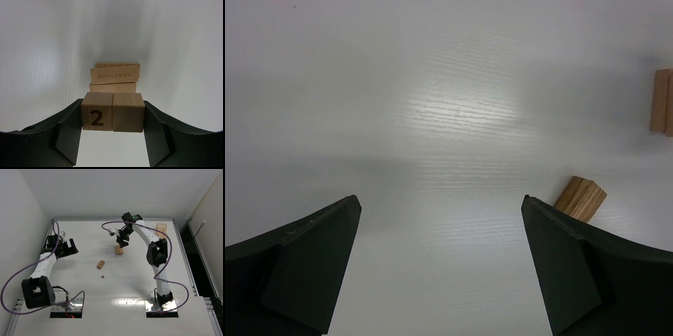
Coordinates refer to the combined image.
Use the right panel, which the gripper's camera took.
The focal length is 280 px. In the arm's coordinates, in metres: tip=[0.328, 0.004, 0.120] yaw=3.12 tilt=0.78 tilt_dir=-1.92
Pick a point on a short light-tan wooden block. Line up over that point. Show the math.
Short light-tan wooden block: pixel (580, 196)
Going straight down, the gripper lands at: (405, 171)
Gap right in the picture ≈ 0.189 m
Gap up in the picture ≈ -0.034 m
Picture right, in the arm's axes = (cos(yaw), sin(yaw)) = (cos(3.12), sin(3.12)) = (-1.000, 0.022)
Picture up, in the arm's axes = (-sin(yaw), cos(yaw)) = (-0.022, -1.000)
Move = gap right · picture right + gap up · picture up = 0.189 · (-1.000, 0.022) + (-0.034) · (-0.022, -1.000) = (-0.188, 0.038) m
New position = tip + move = (0.328, 0.004) + (-0.188, 0.038) = (0.140, 0.042) m
Length of the move = √((-0.188)² + 0.038²) = 0.192 m
Lined up to begin with (within 0.02 m)? 0.192 ≥ 0.02, so no
